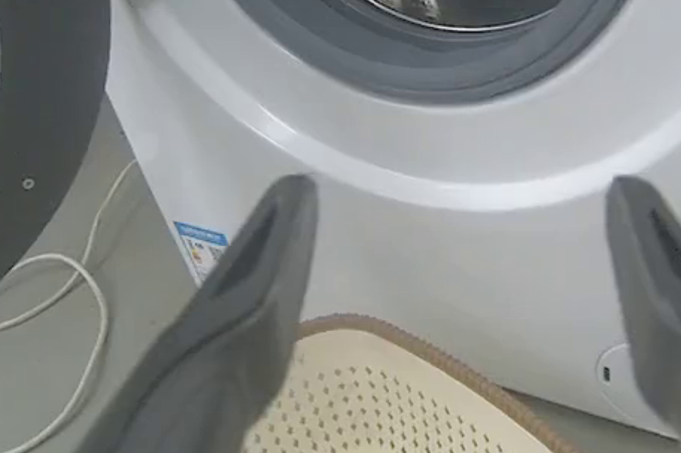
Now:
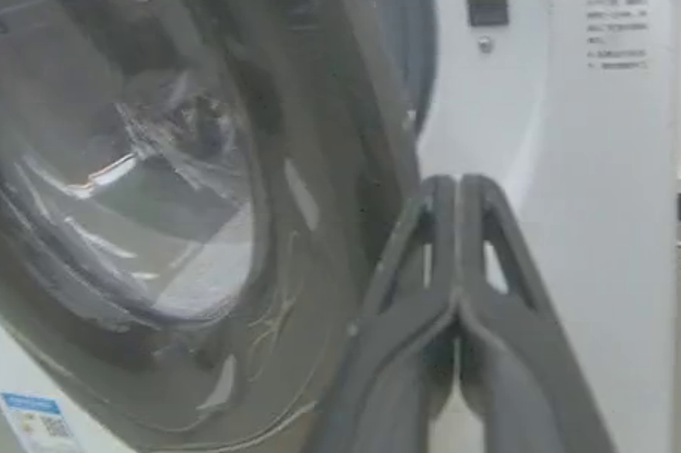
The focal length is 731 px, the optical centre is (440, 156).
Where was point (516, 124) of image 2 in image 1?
out of view
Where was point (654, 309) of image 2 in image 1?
out of view
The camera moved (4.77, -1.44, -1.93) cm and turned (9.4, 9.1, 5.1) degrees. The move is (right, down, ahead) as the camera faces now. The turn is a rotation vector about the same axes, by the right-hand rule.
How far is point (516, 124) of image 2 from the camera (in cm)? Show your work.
Same point in image 1: out of view, so can't triangulate
Depth ≈ 41.6 cm
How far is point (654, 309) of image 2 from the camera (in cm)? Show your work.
Same point in image 1: out of view, so can't triangulate
Depth ≈ 43.0 cm
